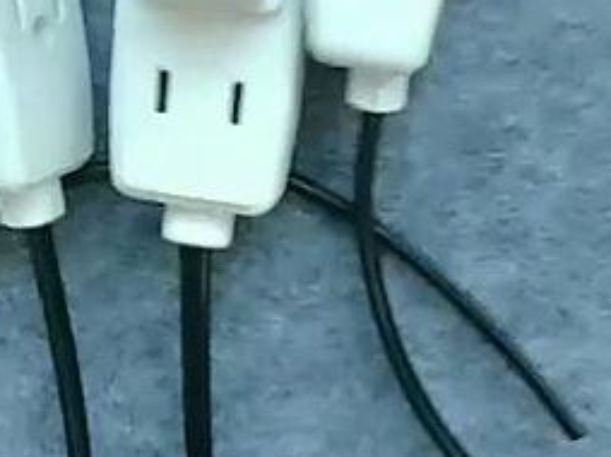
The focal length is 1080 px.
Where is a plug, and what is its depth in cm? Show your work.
Pixel: (205, 56)
Edge pixels: (114, 69), (301, 75)
Apparent span = √((301 − 114)² + (75 − 69)²) = 187 px
True span ≈ 2.9 cm
Depth = focal length × true span ÷ apparent span = 1080 × 2.9 ÷ 187 = 16.7 cm
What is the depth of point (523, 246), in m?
0.20
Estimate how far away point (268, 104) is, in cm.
17.3
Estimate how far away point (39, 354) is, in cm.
21.5
